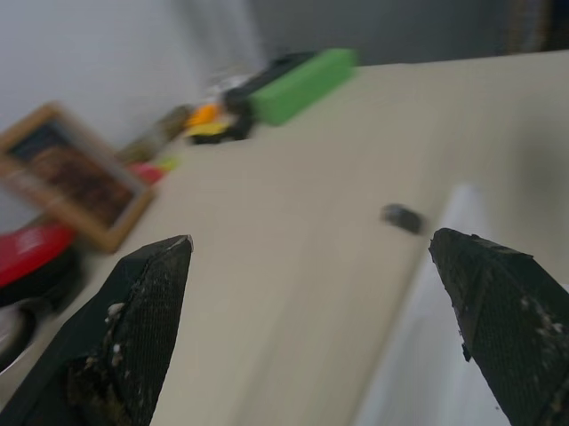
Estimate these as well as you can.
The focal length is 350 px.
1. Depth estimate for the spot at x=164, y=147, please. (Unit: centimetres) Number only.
64.3
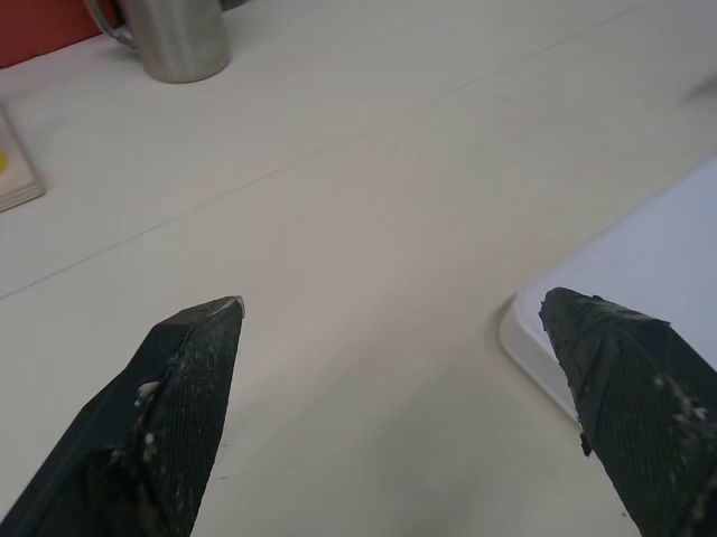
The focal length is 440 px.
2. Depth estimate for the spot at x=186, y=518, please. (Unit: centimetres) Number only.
6.9
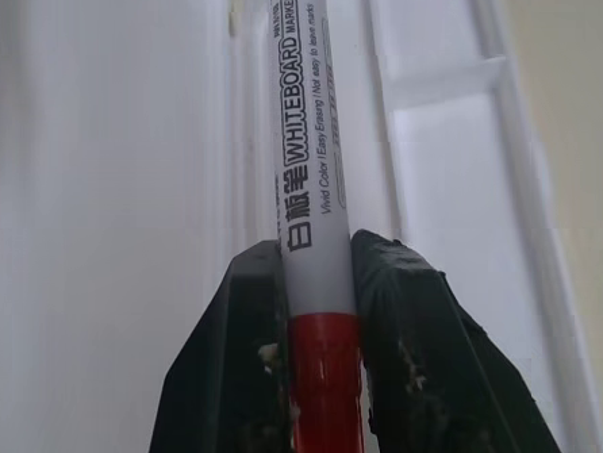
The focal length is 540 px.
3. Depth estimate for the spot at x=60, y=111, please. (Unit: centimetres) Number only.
11.4
